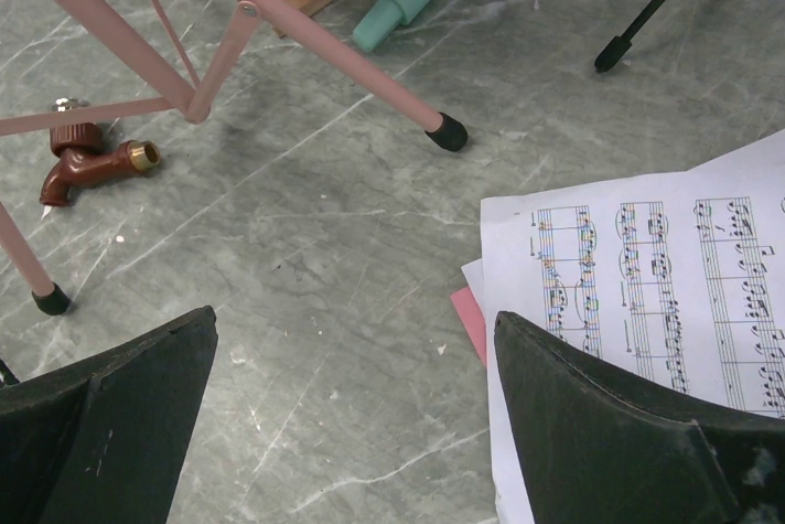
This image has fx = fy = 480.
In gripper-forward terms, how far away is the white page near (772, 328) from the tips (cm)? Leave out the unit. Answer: 5
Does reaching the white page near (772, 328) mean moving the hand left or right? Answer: right
